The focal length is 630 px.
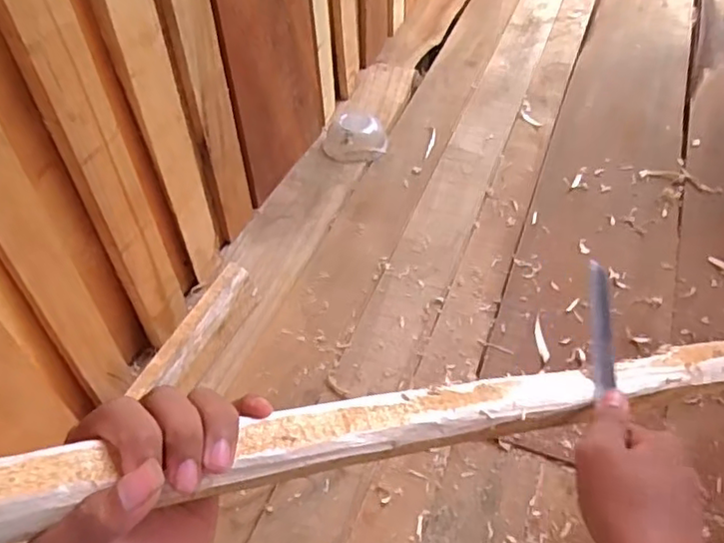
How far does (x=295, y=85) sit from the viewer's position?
2.903 ft

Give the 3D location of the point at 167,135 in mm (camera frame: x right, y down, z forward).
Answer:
(-198, -139, 644)

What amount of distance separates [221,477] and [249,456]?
16mm

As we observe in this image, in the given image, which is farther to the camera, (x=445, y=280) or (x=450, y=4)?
(x=450, y=4)

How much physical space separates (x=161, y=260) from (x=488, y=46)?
78.9cm

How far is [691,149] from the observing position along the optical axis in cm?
94.9

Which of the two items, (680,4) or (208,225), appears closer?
(208,225)

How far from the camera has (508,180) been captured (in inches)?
36.04

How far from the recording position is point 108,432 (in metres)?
0.285

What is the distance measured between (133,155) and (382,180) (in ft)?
1.310

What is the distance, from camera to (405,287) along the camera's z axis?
78.1 cm

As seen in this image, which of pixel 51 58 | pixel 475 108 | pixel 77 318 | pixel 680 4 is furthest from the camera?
pixel 680 4

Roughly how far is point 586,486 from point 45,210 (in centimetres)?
46.3

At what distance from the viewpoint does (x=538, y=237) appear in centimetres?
83.2

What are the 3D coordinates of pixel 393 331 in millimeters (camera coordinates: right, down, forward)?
(38, 71, 740)

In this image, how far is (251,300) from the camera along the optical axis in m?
0.743

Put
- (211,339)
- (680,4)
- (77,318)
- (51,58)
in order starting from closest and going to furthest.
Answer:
1. (51,58)
2. (77,318)
3. (211,339)
4. (680,4)

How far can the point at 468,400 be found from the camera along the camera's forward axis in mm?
383

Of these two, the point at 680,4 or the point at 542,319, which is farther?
the point at 680,4

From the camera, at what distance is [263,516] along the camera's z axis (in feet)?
1.967

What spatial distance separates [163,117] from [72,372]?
262 millimetres

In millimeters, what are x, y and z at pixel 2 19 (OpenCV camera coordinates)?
(-257, -180, 454)

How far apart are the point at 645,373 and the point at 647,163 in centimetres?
54.8
